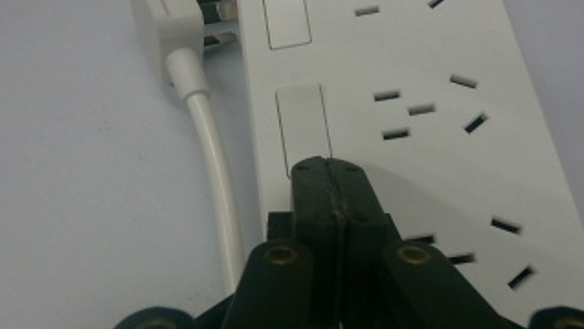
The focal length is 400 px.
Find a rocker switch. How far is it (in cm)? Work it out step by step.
Location: (302, 118)
Endpoints: (282, 132), (325, 125)
Size in pixels = sqrt((325 - 282)^2 + (132 - 125)^2) = 44 px
Real size: about 1.3 cm
Depth = focal length * real size / size in pixels = 400 * 1.3 / 44 = 11.8 cm
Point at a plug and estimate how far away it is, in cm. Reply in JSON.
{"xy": [162, 8], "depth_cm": 12.8}
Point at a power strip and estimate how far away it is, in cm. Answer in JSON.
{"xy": [450, 133], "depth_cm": 11.5}
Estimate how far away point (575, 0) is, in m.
0.148
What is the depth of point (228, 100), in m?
0.154
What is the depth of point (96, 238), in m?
0.144
